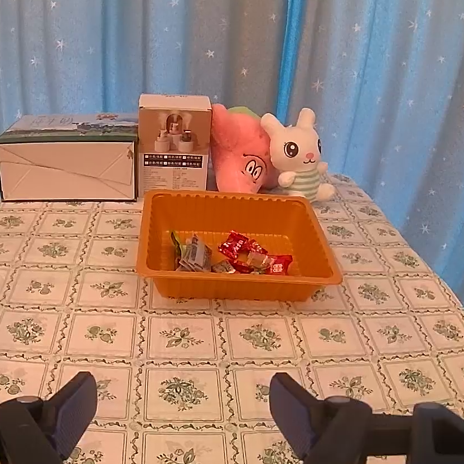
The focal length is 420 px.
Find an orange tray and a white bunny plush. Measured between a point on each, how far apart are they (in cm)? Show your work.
Orange tray: at (323, 256), depth ≈ 57.8 cm
White bunny plush: at (298, 155), depth ≈ 74.0 cm
Gap across the image ≈ 19.9 cm
Depth gap = 74.0 - 57.8 = 16.2 cm
Straight-line distance = sqrt(gap across the image^2 + depth gap^2) = sqrt(19.9^2 + 16.2^2) = 25.7 cm
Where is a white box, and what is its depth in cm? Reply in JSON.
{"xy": [66, 169], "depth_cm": 74.2}
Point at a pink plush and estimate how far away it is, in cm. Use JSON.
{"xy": [242, 158], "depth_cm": 77.6}
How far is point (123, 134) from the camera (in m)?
0.740
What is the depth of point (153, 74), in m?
0.955
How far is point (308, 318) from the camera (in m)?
0.558
